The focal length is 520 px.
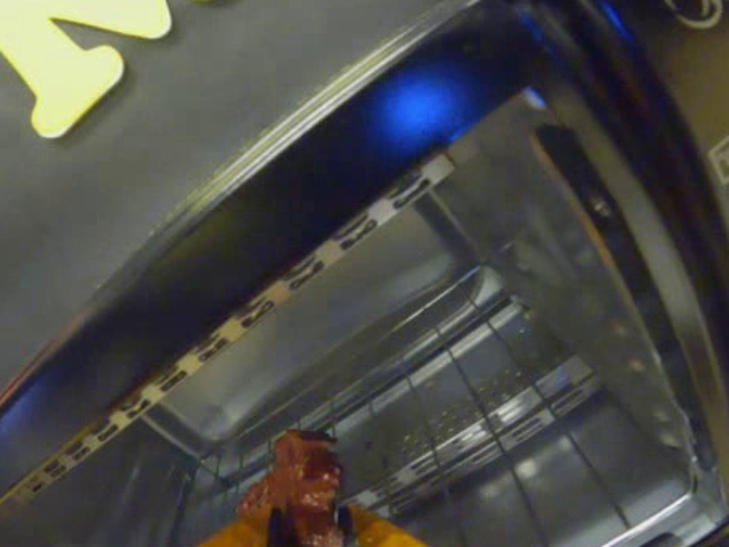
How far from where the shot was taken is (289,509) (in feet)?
0.389

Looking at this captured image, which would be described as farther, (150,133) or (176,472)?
(150,133)

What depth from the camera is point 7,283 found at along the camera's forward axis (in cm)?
47.4

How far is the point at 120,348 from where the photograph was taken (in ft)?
0.253

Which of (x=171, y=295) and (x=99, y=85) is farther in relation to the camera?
(x=99, y=85)

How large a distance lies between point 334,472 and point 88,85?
0.496m

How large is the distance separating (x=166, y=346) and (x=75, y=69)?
1.658 feet

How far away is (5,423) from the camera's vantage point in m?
0.082

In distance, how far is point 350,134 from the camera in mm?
68

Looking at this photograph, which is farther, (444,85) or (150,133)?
(150,133)

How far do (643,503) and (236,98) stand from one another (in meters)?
0.475

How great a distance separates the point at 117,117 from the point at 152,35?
0.102 meters

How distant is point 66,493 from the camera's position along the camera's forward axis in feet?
0.676

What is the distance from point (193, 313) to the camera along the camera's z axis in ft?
0.249

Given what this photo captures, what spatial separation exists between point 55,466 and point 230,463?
25.1 cm

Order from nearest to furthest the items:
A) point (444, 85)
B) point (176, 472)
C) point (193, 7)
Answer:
point (444, 85)
point (176, 472)
point (193, 7)

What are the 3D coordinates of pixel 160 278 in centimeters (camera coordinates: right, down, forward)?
(-3.0, 0.0, 7.3)

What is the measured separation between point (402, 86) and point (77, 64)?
1.691 ft

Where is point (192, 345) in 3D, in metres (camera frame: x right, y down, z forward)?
(-0.028, 0.013, 0.079)

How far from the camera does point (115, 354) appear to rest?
78 mm

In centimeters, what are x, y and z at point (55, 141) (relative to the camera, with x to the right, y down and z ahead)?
(-31.2, -16.3, 44.5)

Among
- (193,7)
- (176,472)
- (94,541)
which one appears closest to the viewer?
(94,541)

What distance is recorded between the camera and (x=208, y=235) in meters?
0.071
